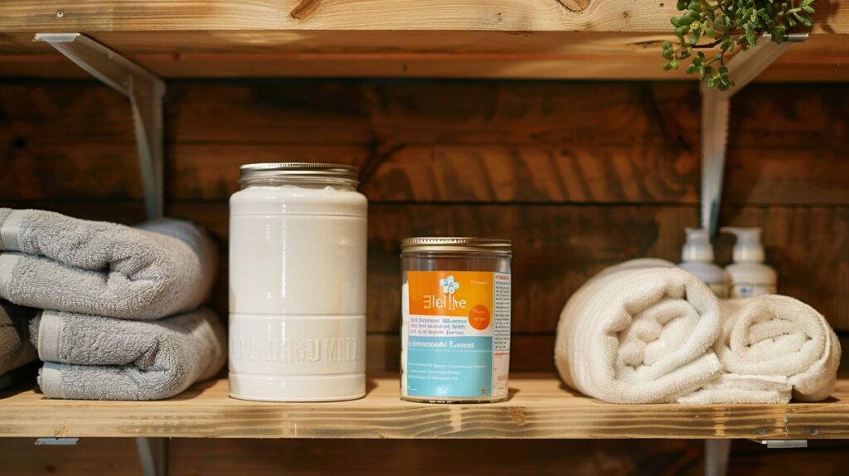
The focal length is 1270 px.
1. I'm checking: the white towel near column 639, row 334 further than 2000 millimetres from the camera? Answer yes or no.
No
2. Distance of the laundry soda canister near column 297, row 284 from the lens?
1168 millimetres
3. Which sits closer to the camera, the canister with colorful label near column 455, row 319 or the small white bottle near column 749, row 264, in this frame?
The canister with colorful label
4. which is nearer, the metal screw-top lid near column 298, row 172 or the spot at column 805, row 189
The metal screw-top lid near column 298, row 172
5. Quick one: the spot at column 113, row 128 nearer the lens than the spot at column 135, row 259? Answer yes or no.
No
